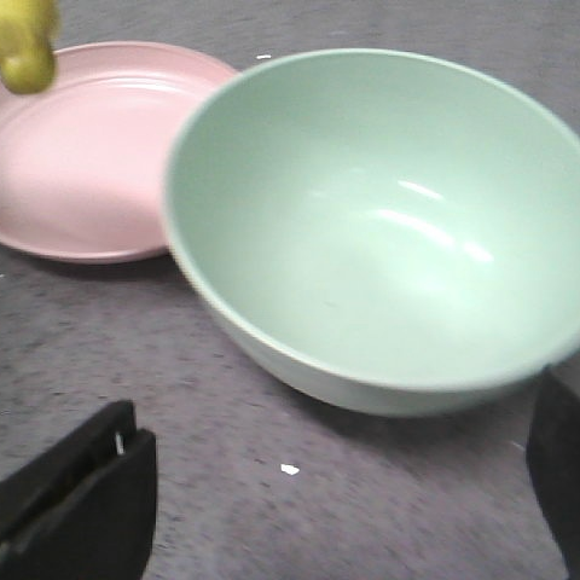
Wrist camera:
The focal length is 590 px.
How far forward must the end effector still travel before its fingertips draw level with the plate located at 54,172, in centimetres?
27.5 cm
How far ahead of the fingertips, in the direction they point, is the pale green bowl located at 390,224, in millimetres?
243 mm
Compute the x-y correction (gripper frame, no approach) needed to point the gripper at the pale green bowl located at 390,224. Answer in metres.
right 0.034 m, down 0.024 m
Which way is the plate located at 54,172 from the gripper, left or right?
left
